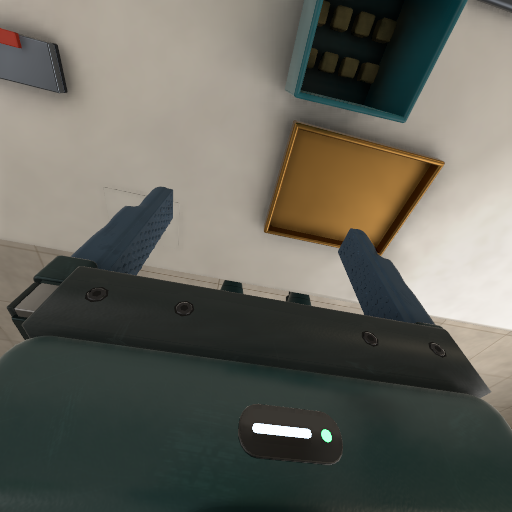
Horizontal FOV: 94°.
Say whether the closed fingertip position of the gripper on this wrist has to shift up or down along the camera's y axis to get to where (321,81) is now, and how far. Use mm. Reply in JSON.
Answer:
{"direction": "up", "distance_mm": 154}

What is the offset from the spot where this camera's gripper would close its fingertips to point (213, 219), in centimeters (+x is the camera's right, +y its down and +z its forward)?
(-6.5, -3.1, 18.9)

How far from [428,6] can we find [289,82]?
0.345 ft

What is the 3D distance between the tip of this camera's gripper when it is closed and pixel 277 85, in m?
0.181

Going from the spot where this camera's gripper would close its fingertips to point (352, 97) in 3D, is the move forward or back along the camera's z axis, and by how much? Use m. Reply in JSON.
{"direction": "forward", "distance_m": 0.094}

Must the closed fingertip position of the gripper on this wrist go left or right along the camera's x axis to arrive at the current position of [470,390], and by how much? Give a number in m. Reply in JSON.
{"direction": "right", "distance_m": 0.050}

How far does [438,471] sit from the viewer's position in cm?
4.3

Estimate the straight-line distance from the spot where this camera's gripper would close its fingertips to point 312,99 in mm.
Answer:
101

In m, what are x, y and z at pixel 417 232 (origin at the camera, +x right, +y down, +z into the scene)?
(0.235, -0.034, 0.345)

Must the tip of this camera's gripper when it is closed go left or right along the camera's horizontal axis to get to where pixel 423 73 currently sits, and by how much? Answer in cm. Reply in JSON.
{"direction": "right", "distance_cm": 11.1}

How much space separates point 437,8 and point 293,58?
0.339 feet

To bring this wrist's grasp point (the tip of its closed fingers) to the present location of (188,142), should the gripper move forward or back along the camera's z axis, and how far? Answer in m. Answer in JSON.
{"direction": "forward", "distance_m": 0.128}

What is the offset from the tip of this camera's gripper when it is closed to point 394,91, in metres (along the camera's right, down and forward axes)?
(0.110, -0.114, 0.044)

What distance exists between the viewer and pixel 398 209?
31.9 cm

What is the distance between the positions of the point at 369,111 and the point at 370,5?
0.115 meters

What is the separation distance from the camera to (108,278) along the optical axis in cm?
6.1

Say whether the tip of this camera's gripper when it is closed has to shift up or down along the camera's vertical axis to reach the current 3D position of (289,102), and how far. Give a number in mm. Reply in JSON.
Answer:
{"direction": "up", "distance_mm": 142}

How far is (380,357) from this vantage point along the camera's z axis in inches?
2.39

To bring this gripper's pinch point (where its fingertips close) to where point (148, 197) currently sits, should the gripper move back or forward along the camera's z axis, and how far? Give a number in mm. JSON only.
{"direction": "back", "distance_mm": 27}

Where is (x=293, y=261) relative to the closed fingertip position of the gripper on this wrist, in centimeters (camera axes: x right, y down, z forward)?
(5.7, 3.0, 23.1)
